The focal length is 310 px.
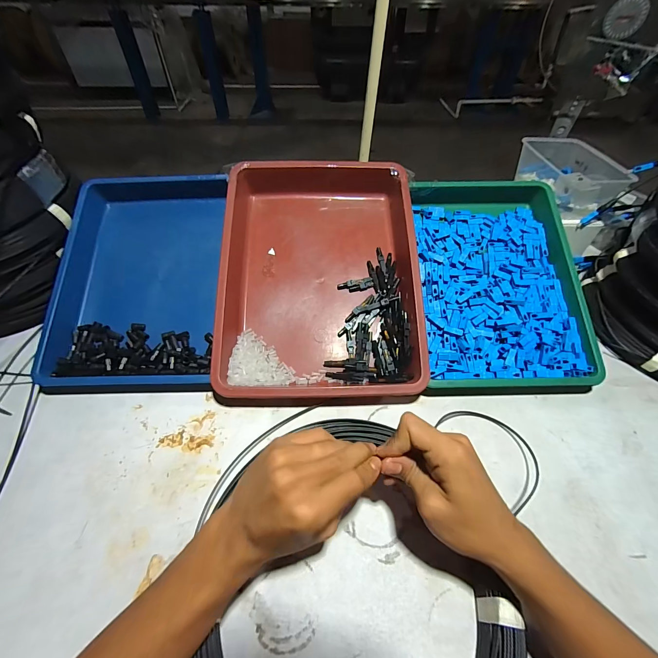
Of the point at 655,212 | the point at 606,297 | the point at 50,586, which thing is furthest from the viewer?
the point at 606,297

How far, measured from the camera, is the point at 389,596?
27.8cm

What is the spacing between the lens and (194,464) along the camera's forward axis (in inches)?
13.79

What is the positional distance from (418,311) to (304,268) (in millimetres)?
182

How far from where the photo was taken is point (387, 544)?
1.000 feet

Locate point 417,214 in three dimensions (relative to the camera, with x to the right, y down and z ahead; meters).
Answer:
(0.142, -0.184, 0.504)

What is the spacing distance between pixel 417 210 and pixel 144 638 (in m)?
0.560

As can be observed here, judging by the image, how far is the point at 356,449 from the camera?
0.839 feet

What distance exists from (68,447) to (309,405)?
0.918ft

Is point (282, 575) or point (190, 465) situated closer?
point (282, 575)

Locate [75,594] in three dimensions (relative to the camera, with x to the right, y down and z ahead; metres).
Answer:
(-0.223, 0.234, 0.276)

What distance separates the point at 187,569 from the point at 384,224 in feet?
1.558

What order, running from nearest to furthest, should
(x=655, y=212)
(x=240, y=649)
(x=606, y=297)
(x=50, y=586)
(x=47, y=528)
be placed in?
1. (x=240, y=649)
2. (x=50, y=586)
3. (x=47, y=528)
4. (x=655, y=212)
5. (x=606, y=297)

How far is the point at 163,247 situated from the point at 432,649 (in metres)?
0.559

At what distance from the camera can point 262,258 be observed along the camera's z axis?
0.476 metres

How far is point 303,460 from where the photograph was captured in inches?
8.95

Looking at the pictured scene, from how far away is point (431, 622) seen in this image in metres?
0.267

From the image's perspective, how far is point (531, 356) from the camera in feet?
1.349

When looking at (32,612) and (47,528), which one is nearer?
(32,612)

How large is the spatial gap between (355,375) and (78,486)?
0.331 m

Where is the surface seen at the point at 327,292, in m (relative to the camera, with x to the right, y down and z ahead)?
(-0.002, -0.055, 0.466)

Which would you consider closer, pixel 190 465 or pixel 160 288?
pixel 190 465

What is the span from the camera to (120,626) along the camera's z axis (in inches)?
8.29
